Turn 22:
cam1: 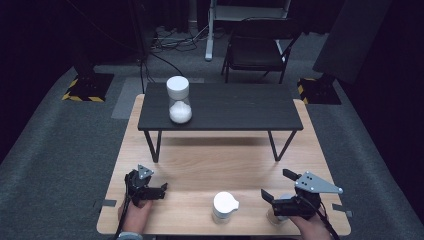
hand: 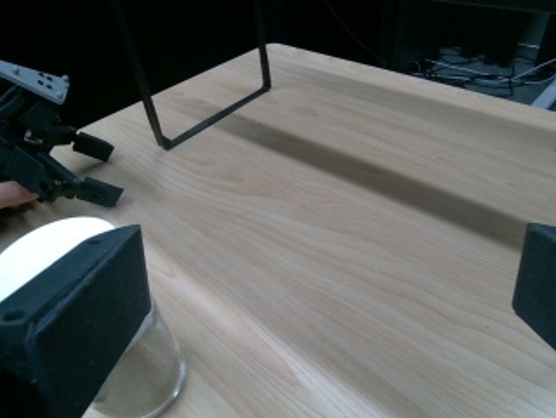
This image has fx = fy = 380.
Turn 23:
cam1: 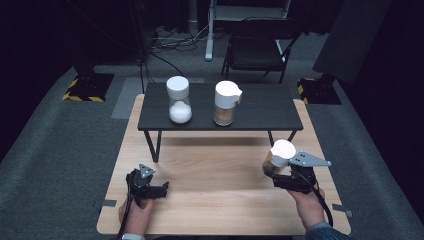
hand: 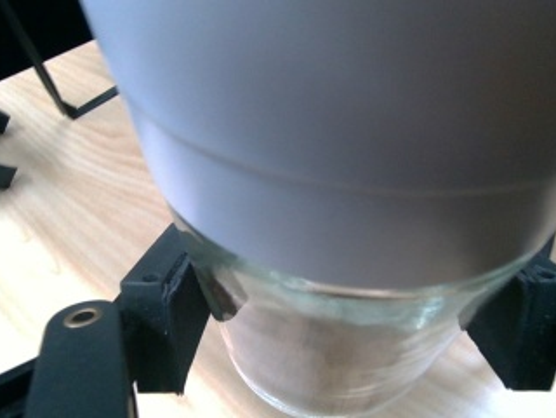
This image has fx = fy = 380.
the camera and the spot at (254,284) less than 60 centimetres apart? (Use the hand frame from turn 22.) Yes.
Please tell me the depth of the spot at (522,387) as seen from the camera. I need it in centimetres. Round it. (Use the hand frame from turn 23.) 7
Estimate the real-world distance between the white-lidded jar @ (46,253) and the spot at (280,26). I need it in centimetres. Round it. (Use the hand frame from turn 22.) 138
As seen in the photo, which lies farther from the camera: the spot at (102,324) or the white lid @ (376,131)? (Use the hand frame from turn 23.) spot at (102,324)
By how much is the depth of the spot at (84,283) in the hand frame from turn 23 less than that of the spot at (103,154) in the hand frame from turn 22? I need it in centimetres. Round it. 15
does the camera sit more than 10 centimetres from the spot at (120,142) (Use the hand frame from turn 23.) Yes.
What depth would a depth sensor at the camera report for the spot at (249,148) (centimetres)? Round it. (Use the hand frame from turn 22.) 43
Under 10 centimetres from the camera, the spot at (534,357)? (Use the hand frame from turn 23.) Yes.
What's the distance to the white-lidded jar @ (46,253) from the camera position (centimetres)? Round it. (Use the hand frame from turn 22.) 15
